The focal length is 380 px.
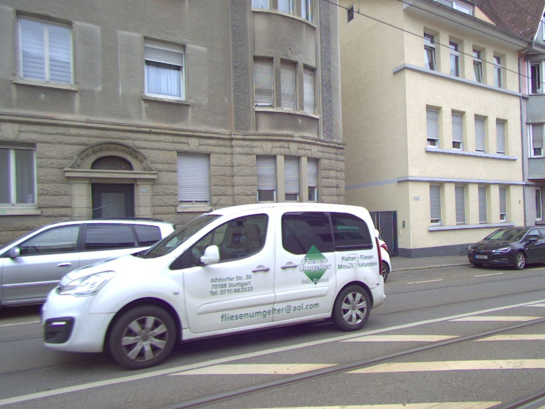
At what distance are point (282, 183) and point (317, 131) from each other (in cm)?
242

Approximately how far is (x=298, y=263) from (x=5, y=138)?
9266 mm

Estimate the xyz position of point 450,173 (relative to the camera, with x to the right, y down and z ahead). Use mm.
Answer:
(8183, -1388, 16649)

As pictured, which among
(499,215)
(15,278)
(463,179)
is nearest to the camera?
(15,278)

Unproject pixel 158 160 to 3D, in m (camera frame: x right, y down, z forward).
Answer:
(-3.35, -1.24, 11.62)

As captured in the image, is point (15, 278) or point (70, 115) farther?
point (70, 115)

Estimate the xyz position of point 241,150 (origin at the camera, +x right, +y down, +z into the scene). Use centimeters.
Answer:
(-101, -171, 1261)

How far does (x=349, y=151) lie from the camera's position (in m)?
18.9

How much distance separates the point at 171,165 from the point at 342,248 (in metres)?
7.91

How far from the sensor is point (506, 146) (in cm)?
1877

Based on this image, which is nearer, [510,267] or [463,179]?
[510,267]

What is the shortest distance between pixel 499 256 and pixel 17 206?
14391 millimetres

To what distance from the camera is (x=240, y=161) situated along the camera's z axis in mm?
12575

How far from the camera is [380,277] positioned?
563cm

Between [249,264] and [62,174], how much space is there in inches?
319

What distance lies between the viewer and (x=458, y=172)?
16.9 m

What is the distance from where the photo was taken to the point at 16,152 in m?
10.7

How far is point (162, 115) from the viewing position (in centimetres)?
1178

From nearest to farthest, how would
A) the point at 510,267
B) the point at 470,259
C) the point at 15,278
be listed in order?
1. the point at 15,278
2. the point at 510,267
3. the point at 470,259

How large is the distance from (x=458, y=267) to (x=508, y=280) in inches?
133

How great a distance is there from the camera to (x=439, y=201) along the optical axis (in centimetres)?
1650

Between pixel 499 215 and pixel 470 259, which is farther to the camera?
pixel 499 215

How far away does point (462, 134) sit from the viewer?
17.3 meters
